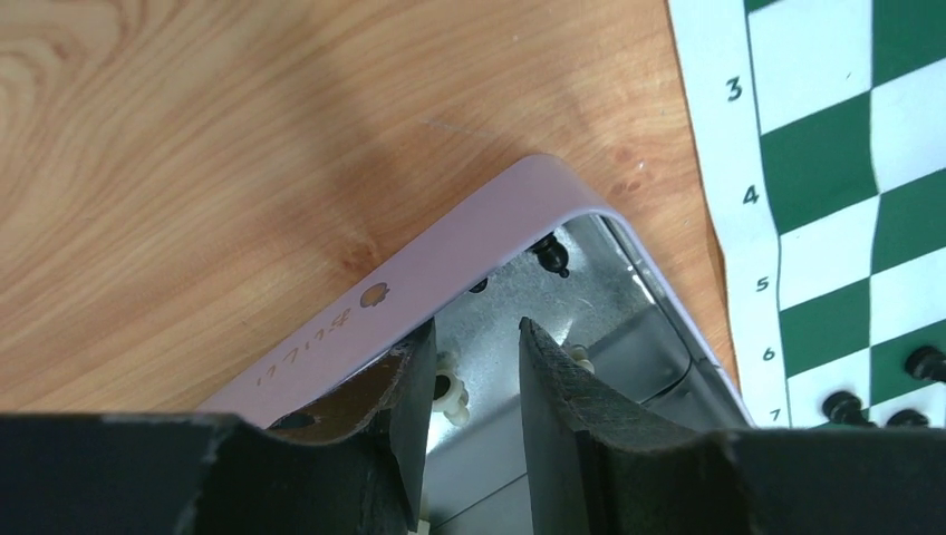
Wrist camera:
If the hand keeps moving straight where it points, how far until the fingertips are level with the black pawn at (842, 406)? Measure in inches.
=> 0.2 inches
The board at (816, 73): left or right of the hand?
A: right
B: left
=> A: right
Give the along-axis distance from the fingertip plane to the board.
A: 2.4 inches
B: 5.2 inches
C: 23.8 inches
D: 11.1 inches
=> A: 2.4 inches
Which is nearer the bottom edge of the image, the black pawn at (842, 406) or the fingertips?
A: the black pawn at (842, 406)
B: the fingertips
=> A: the black pawn at (842, 406)
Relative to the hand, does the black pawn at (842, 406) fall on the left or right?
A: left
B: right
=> B: right
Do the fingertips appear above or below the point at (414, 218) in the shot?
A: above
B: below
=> B: below
